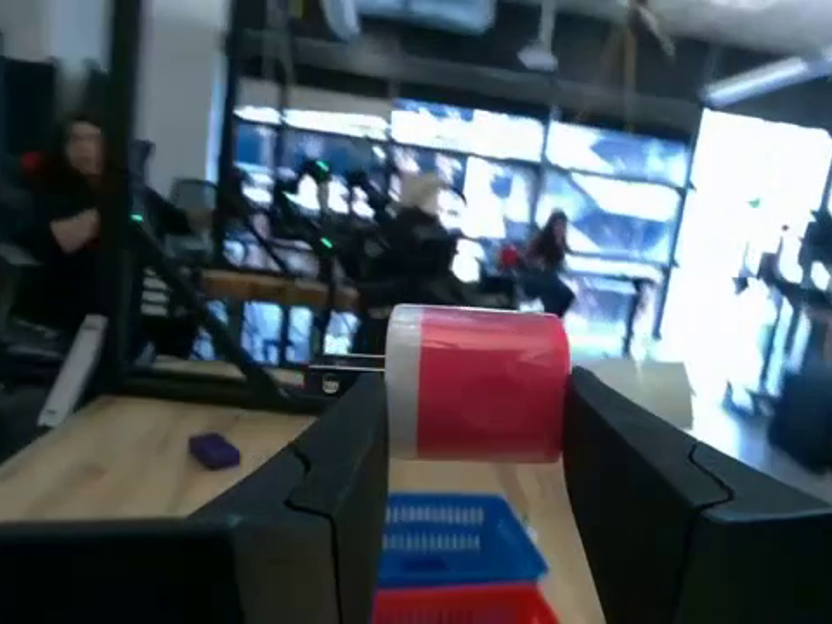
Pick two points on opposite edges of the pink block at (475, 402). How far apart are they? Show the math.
Real size ≈ 2.9 cm
Edges: (473, 459), (480, 308)
Apparent size = √((480 - 473)² + (459 - 308)²) = 151 px
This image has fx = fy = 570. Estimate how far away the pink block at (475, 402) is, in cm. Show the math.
Depth = focal length · real size / apparent size = 570 · 2.9 / 151 = 10.9 cm
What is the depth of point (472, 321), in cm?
11.1
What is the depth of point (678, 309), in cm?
423.2
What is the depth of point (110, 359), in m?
0.739
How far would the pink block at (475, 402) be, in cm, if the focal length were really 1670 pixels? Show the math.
Depth = focal length · real size / apparent size = 1670 · 2.9 / 151 = 32.1 cm
